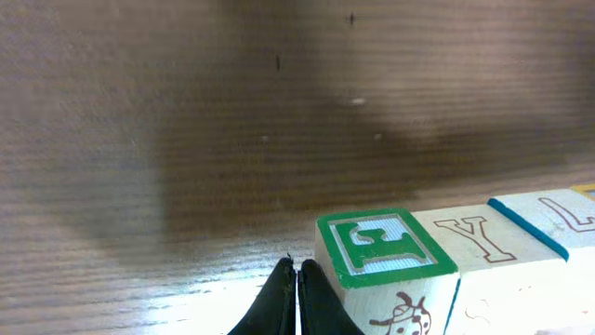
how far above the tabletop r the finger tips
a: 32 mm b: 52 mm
a

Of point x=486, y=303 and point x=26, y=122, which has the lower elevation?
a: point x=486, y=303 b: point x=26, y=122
b

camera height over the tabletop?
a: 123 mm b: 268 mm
a

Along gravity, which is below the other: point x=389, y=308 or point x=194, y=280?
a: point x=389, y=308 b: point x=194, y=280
b

